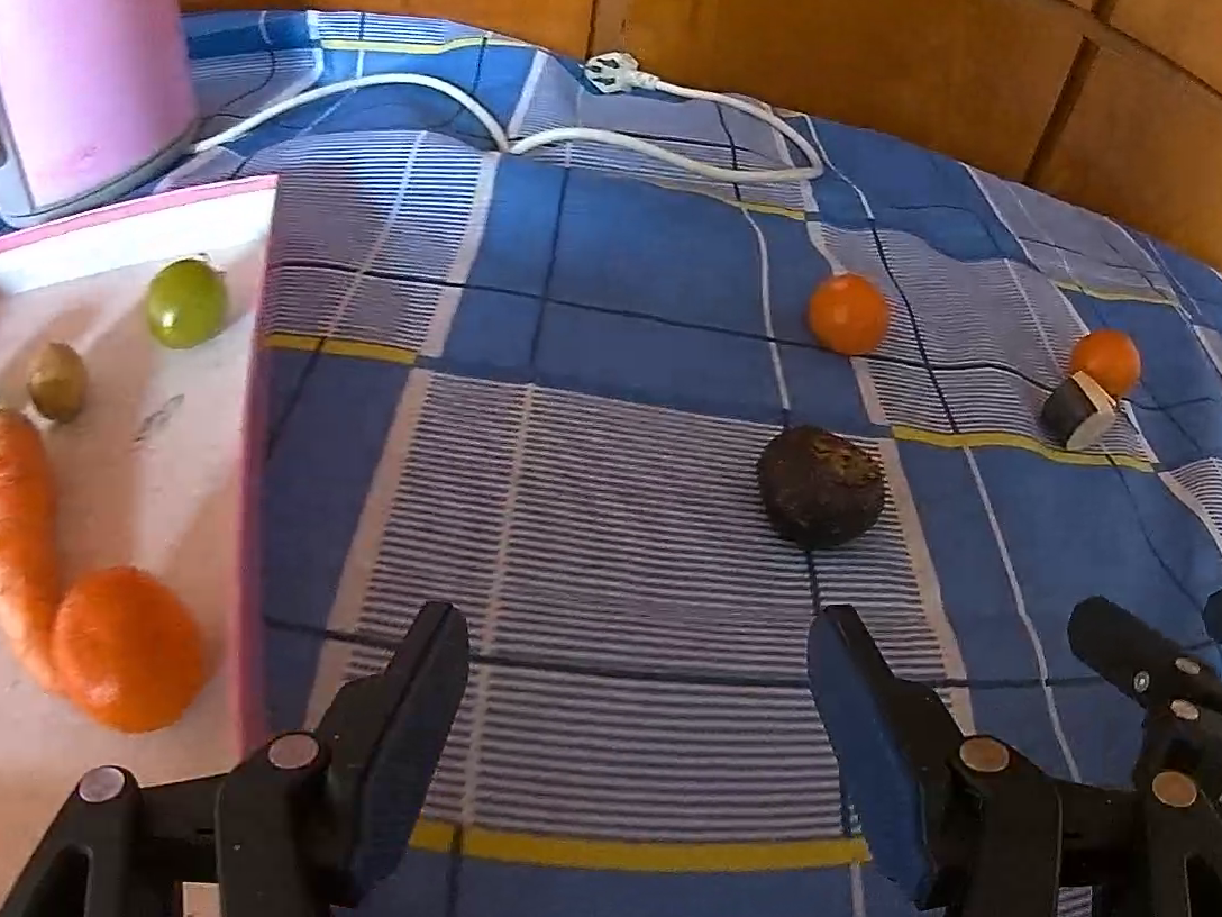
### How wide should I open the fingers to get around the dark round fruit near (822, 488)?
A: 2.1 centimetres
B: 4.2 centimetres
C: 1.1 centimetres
B

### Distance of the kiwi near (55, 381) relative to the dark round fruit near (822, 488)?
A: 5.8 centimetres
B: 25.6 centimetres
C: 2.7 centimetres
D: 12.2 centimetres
B

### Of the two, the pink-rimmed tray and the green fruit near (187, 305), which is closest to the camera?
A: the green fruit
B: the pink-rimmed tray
B

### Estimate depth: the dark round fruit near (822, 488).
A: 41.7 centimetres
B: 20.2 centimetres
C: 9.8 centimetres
B

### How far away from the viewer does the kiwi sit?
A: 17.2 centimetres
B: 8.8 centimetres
A

